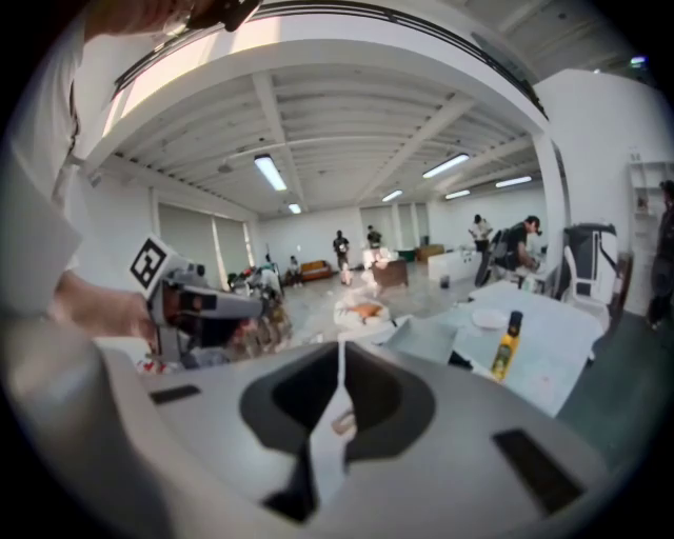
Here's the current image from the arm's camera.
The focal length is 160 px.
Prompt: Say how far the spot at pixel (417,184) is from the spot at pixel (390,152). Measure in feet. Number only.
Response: 8.8

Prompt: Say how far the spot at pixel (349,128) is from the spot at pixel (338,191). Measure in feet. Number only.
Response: 9.0

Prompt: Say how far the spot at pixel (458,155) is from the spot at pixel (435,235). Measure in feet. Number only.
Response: 12.1

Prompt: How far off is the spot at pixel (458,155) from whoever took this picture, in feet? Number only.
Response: 6.6

